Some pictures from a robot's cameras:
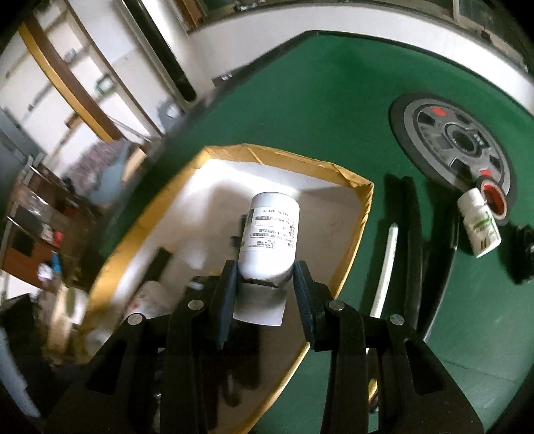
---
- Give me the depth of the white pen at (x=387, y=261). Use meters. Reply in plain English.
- The white pen at (x=387, y=261) lies at roughly 0.138 meters from the camera.
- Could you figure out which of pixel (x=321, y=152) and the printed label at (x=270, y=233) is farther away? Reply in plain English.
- When pixel (x=321, y=152) and the printed label at (x=270, y=233) are compared by camera distance, the farther is pixel (x=321, y=152).
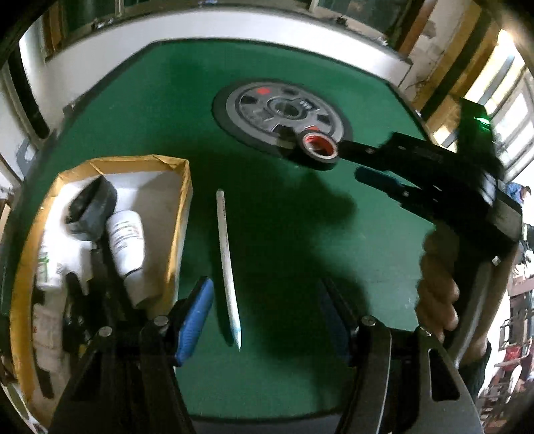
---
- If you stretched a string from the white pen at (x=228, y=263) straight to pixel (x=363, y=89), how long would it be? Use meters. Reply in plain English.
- Pixel (x=363, y=89) lies at a distance from the white pen at (x=228, y=263) of about 0.566 meters.
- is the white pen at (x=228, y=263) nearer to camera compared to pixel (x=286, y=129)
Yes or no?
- Yes.
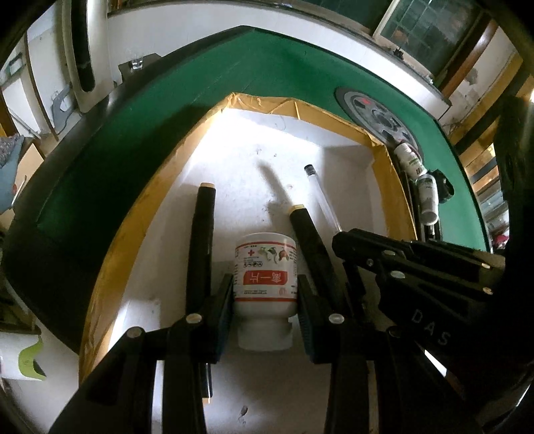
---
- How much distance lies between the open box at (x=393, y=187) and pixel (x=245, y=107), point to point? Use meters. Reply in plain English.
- The distance separating the open box at (x=393, y=187) and pixel (x=245, y=107) is roughly 0.177 meters.
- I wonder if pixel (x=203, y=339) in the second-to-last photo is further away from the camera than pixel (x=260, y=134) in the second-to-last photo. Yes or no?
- No.
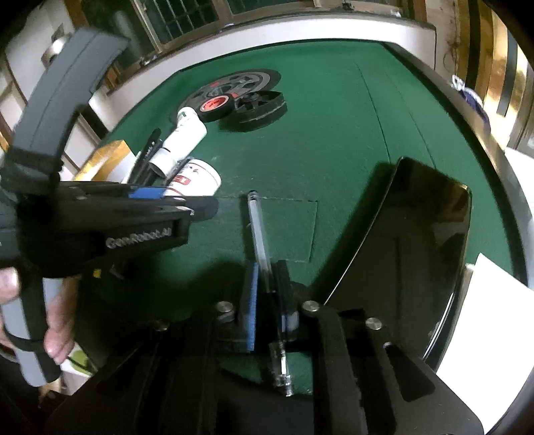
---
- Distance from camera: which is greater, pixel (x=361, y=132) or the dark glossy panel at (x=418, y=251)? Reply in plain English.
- Ranking pixel (x=361, y=132) and the dark glossy panel at (x=418, y=251) by depth, the farther comes out as pixel (x=361, y=132).
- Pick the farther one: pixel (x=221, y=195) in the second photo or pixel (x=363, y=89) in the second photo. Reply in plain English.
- Comparing pixel (x=363, y=89) in the second photo and pixel (x=221, y=195) in the second photo, the more distant object is pixel (x=363, y=89) in the second photo.
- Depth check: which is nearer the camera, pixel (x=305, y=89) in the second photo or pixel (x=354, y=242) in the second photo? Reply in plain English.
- Between pixel (x=354, y=242) in the second photo and pixel (x=305, y=89) in the second photo, the nearer to the camera turns out to be pixel (x=354, y=242) in the second photo.
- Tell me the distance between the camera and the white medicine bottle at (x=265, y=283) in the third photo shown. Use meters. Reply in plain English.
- The camera is separated from the white medicine bottle at (x=265, y=283) in the third photo shown by 0.095 meters.
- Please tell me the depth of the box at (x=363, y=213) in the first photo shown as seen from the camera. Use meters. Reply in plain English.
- The box at (x=363, y=213) in the first photo shown lies at roughly 0.126 meters from the camera.
